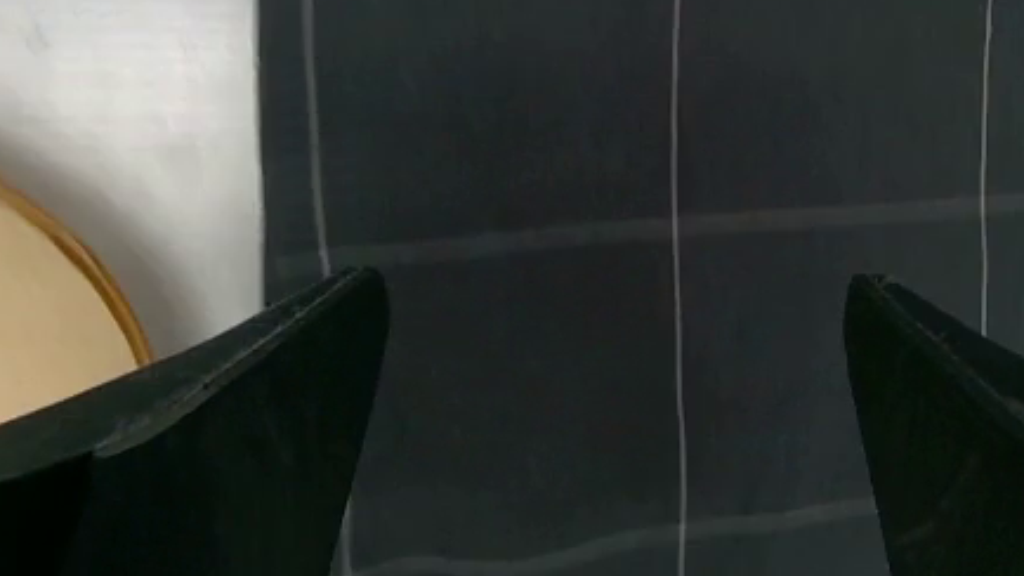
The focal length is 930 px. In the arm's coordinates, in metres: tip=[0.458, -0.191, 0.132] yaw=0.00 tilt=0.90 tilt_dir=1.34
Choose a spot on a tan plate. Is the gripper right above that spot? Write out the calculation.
Tan plate: pixel (22, 322)
Spot straight below the gripper: (527, 242)
Gap right in the image ≈ -0.119 m
Gap up in the image ≈ -0.016 m
Image right, in the arm's axes = (cos(yaw), sin(yaw)) = (cos(0.00), sin(0.00)) = (1.000, 0.000)
Image up, in the arm's axes = (-sin(yaw), cos(yaw)) = (0.000, 1.000)
Move = gap right × image right + gap up × image up = -0.119 × (1.000, 0.000) + (-0.016) × (0.000, 1.000) = (-0.119, -0.016) m
Target = tip + move = (0.458, -0.191) + (-0.119, -0.016) = (0.339, -0.207) m
Distance to move = √((-0.119)² + (-0.016)²) = 0.120 m
Lined up (within 0.02 m)? 0.120 ≥ 0.02, so no
